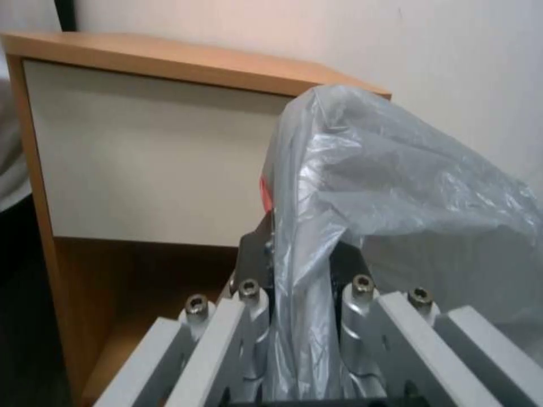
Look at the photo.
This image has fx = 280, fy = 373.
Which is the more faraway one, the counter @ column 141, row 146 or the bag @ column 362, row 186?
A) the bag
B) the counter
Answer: B
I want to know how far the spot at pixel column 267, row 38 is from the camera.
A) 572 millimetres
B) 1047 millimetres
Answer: A
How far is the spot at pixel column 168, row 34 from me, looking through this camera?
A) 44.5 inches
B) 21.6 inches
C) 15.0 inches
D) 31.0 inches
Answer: B
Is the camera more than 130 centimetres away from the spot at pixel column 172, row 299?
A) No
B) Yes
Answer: A
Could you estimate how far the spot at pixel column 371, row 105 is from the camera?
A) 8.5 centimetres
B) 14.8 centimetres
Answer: B
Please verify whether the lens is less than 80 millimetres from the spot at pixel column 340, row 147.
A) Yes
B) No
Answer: B
